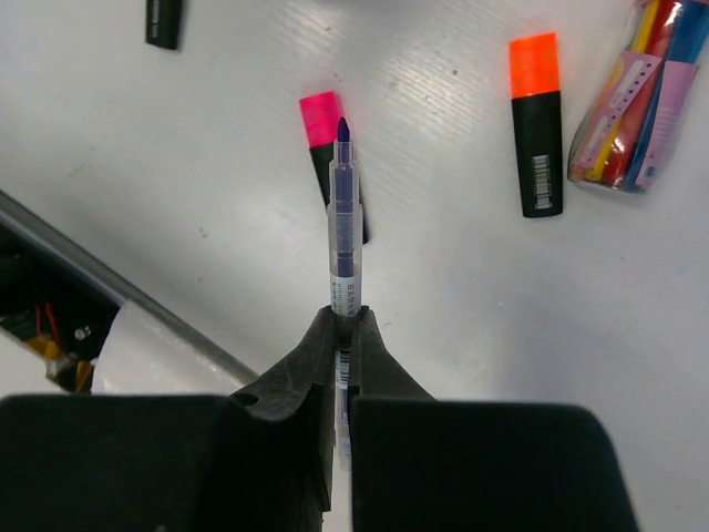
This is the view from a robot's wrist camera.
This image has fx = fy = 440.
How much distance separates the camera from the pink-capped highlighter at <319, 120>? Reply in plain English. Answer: As far as I can tell, the pink-capped highlighter at <319, 120> is 28.5 cm from the camera.
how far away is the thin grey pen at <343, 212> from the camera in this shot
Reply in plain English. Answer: The camera's distance to the thin grey pen at <343, 212> comes out to 12.2 cm.
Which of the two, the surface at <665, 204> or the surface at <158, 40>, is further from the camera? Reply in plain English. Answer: Depth comparison of the surface at <665, 204> and the surface at <158, 40>: the farther is the surface at <158, 40>.
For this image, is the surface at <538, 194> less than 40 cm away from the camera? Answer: Yes.
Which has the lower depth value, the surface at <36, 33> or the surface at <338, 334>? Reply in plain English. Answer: Of the two, the surface at <36, 33> and the surface at <338, 334>, the one nearest the camera is the surface at <338, 334>.
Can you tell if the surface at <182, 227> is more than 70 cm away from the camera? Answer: No.
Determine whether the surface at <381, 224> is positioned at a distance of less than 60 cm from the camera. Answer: Yes.
